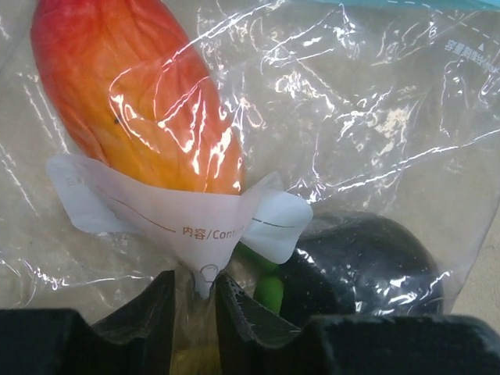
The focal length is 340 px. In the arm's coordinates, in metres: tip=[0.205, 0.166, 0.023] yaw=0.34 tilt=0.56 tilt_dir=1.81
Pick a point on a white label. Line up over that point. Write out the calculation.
White label: pixel (195, 223)
Going straight down, the gripper lands at: (192, 259)
Error right in the image ≈ -0.002 m
Error up in the image ≈ 0.031 m
Image right, in the arm's axes = (cos(yaw), sin(yaw)) = (cos(0.34), sin(0.34)) = (0.943, 0.333)
Image up, in the arm's axes = (-sin(yaw), cos(yaw)) = (-0.333, 0.943)
Move = error right · image right + error up · image up = -0.002 · (0.943, 0.333) + 0.031 · (-0.333, 0.943) = (-0.012, 0.029) m
Target = tip + move = (0.205, 0.166) + (-0.012, 0.029) = (0.193, 0.195) m
Distance to move = √((-0.012)² + 0.029²) = 0.031 m
Already lined up (within 0.02 m)? 0.031 ≥ 0.02, so no
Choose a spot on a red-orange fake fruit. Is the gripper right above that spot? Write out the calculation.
Red-orange fake fruit: pixel (131, 90)
Going straight down, the gripper lands at: (192, 259)
Error right in the image ≈ -0.022 m
Error up in the image ≈ 0.073 m
Image right, in the arm's axes = (cos(yaw), sin(yaw)) = (cos(0.34), sin(0.34)) = (0.943, 0.333)
Image up, in the arm's axes = (-sin(yaw), cos(yaw)) = (-0.333, 0.943)
Move = error right · image right + error up · image up = -0.022 · (0.943, 0.333) + 0.073 · (-0.333, 0.943) = (-0.045, 0.062) m
Target = tip + move = (0.205, 0.166) + (-0.045, 0.062) = (0.160, 0.228) m
Distance to move = √((-0.045)² + 0.062²) = 0.077 m
Lined up (within 0.02 m)? 0.077 ≥ 0.02, so no
